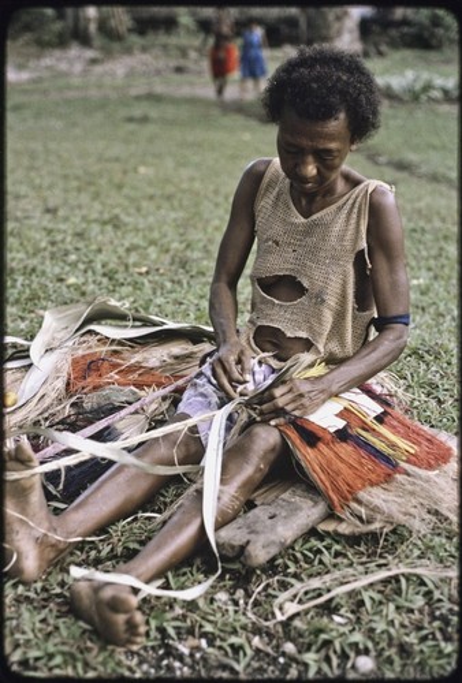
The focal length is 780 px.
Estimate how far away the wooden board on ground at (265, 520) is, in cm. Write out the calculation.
Opposite edges: (222, 557), (314, 491)
Physical span ~ 33.1 cm
Span in pixels = sqrt((314 - 222)**2 + (557 - 491)**2) = 113 px
Depth = focal length * physical span / span in pixels = 780 * 33.1 / 113 = 228.5 cm
